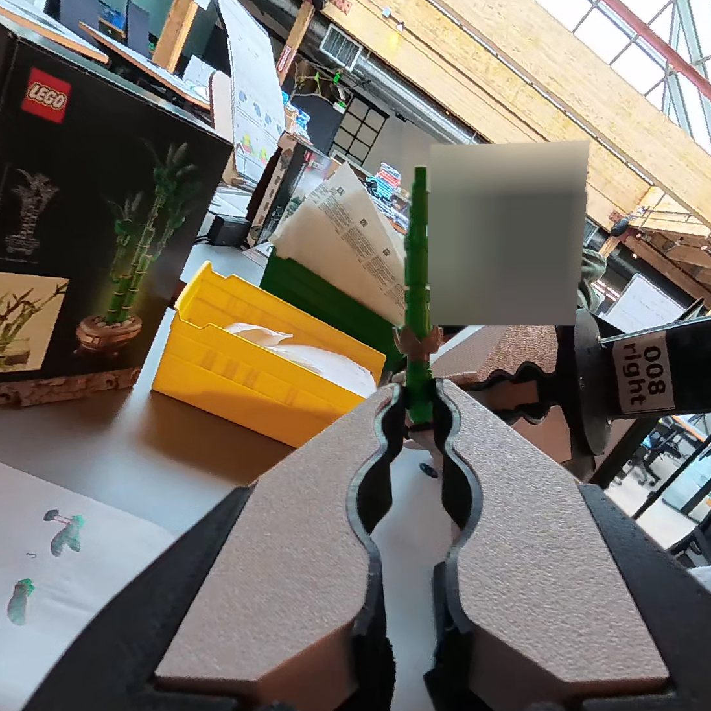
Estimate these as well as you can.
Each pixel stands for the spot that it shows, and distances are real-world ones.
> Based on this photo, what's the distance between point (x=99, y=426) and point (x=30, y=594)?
About 0.193 m apart.
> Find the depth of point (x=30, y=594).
Estimated at 0.324 m.
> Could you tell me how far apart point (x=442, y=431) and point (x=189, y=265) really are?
Approximately 0.932 m.
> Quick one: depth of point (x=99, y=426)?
Close to 0.499 m.
